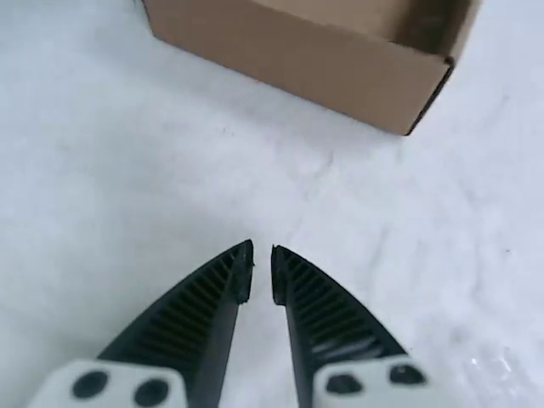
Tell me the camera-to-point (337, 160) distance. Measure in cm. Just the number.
21.8
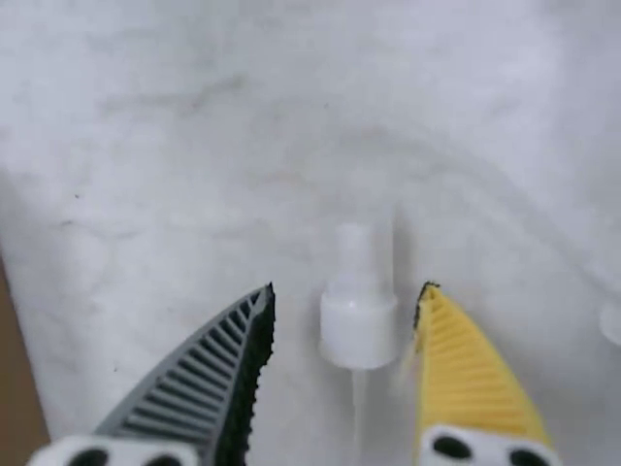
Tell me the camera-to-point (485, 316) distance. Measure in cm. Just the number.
13.9
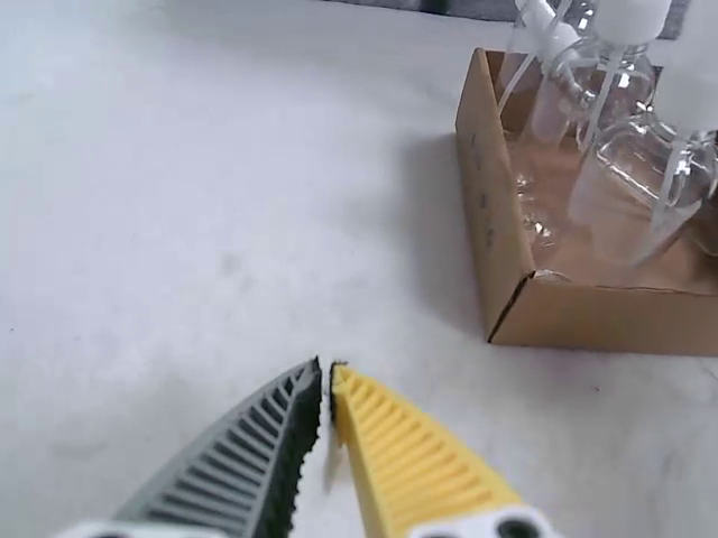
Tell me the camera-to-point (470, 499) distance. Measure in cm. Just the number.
8.9
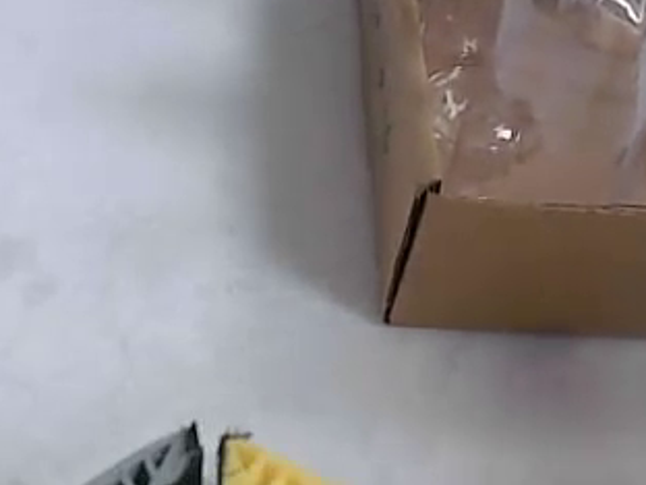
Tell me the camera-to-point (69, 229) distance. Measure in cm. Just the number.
27.7
